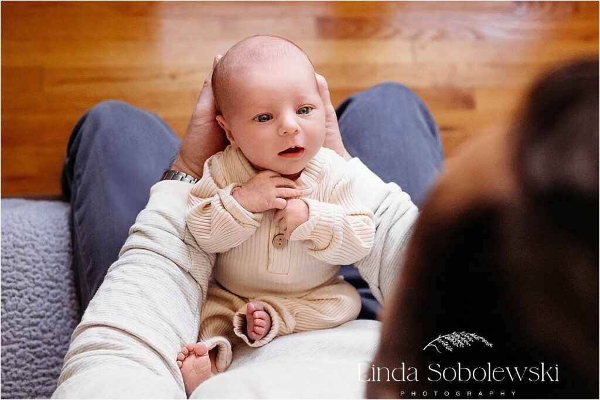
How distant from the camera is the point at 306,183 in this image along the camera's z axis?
2.20ft

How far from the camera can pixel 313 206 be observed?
0.64 meters

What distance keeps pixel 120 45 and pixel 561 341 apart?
122 cm

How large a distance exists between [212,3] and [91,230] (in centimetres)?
71

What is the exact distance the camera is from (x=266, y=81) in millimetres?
601

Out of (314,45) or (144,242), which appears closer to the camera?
(144,242)

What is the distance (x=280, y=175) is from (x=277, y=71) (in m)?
0.13

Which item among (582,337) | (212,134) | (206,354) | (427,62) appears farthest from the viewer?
(427,62)

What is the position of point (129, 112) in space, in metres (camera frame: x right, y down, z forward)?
(-0.29, -0.15, 0.93)

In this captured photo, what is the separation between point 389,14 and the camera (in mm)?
1280

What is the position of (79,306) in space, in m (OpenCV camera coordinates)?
(-0.35, 0.17, 0.85)

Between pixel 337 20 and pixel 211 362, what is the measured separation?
910mm

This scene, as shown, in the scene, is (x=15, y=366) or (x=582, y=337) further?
(x=15, y=366)

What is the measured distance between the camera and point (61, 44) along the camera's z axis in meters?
1.27

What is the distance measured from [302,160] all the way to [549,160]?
1.34ft

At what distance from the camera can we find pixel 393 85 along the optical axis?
3.16 ft

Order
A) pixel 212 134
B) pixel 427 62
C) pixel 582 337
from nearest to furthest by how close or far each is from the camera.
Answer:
pixel 582 337, pixel 212 134, pixel 427 62

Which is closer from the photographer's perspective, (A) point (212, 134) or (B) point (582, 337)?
(B) point (582, 337)

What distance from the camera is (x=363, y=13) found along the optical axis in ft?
4.23

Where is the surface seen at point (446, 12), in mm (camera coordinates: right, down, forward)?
(340, -436, 1238)

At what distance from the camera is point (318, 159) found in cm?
68

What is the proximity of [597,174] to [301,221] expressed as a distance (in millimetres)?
420

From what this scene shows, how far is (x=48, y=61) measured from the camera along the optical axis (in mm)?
1257
